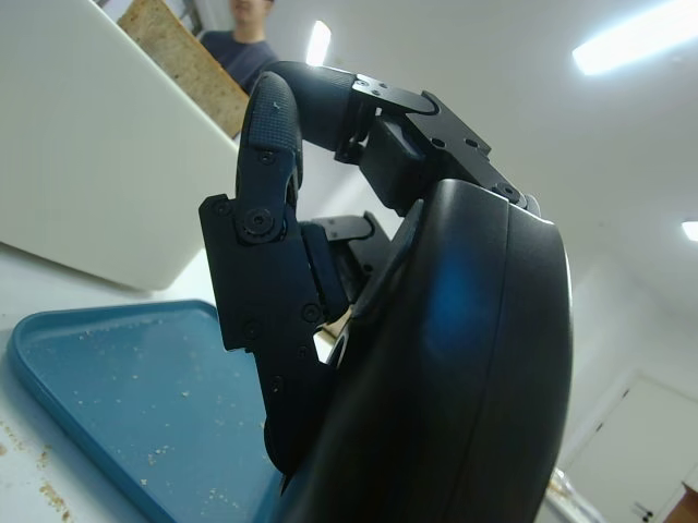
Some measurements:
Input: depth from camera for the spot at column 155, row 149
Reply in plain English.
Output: The depth is 9.1 inches.
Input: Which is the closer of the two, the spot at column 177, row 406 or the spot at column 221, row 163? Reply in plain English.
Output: Looks like the spot at column 177, row 406.
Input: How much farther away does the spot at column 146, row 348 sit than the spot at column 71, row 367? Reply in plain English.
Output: 2.3 inches more distance.
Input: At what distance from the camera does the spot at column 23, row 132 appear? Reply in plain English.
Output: Somewhere near 6.9 inches.
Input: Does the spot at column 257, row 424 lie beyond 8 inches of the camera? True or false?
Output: true
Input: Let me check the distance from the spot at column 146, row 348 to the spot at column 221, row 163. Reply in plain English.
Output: Roughly 6.0 inches.
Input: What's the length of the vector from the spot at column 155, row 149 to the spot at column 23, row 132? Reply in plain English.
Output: They're about 2.8 inches apart.
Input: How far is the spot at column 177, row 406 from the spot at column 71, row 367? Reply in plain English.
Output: Around 2.5 inches.
